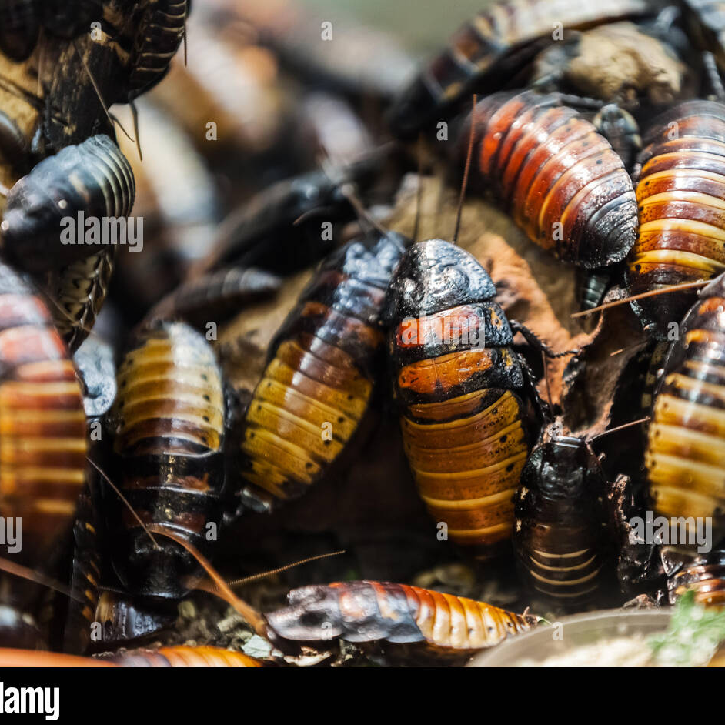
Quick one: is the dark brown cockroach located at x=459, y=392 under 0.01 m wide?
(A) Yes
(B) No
B
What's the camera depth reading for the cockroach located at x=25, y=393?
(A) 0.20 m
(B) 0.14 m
B
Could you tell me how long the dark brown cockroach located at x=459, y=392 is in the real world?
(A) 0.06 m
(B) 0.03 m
A
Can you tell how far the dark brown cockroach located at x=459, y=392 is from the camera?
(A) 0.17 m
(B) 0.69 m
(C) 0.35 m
A
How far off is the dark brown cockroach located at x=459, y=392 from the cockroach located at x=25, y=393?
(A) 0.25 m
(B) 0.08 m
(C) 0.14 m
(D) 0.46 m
B
